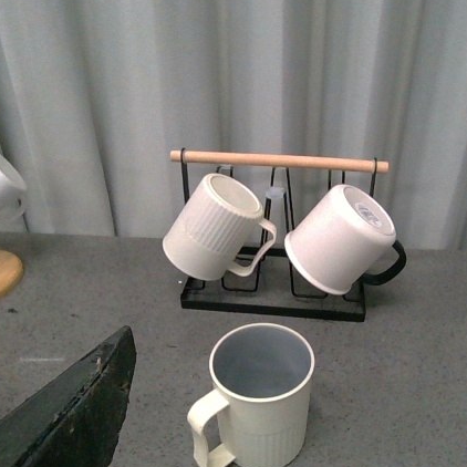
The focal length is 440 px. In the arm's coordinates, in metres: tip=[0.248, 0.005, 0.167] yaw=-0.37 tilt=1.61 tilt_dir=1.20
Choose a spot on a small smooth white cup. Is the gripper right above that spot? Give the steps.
Small smooth white cup: at (262, 363)
Where the gripper would land: below the image
Offset right in the image: about -0.021 m
Offset up in the image: about 0.225 m
Image right, in the arm's axes = (cos(yaw), sin(yaw)) = (cos(-0.37), sin(-0.37)) = (0.932, -0.362)
Image up, in the arm's axes = (-sin(yaw), cos(yaw)) = (0.362, 0.932)
Move = offset right * image right + offset up * image up = -0.021 * (0.932, -0.362) + 0.225 * (0.362, 0.932) = (0.062, 0.217) m
New position = tip + move = (0.248, 0.005) + (0.062, 0.217) = (0.310, 0.222) m
Length of the move = sqrt(0.062^2 + 0.217^2) = 0.226 m
Lined up (within 0.02 m)? 0.226 >= 0.02, so no
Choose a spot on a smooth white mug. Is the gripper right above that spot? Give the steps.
Smooth white mug: at (345, 232)
Where the gripper would land: below the image
Offset right in the image: about 0.062 m
Offset up in the image: about 0.311 m
Image right, in the arm's axes = (cos(yaw), sin(yaw)) = (cos(-0.37), sin(-0.37)) = (0.932, -0.362)
Image up, in the arm's axes = (-sin(yaw), cos(yaw)) = (0.362, 0.932)
Move = offset right * image right + offset up * image up = 0.062 * (0.932, -0.362) + 0.311 * (0.362, 0.932) = (0.170, 0.267) m
New position = tip + move = (0.248, 0.005) + (0.170, 0.267) = (0.418, 0.272) m
Length of the move = sqrt(0.170^2 + 0.267^2) = 0.317 m
Lined up (within 0.02 m)? 0.317 >= 0.02, so no
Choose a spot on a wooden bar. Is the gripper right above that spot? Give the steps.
Wooden bar: at (194, 156)
Where the gripper would land: below the image
Offset right in the image: about -0.101 m
Offset up in the image: about 0.421 m
Image right, in the arm's axes = (cos(yaw), sin(yaw)) = (cos(-0.37), sin(-0.37)) = (0.932, -0.362)
Image up, in the arm's axes = (-sin(yaw), cos(yaw)) = (0.362, 0.932)
Move = offset right * image right + offset up * image up = -0.101 * (0.932, -0.362) + 0.421 * (0.362, 0.932) = (0.058, 0.429) m
New position = tip + move = (0.248, 0.005) + (0.058, 0.429) = (0.306, 0.434) m
Length of the move = sqrt(0.058^2 + 0.429^2) = 0.433 m
Lined up (within 0.02 m)? 0.433 >= 0.02, so no
